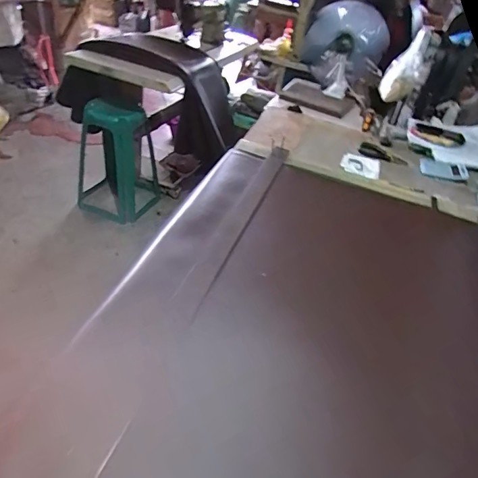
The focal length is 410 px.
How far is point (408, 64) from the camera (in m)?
1.582
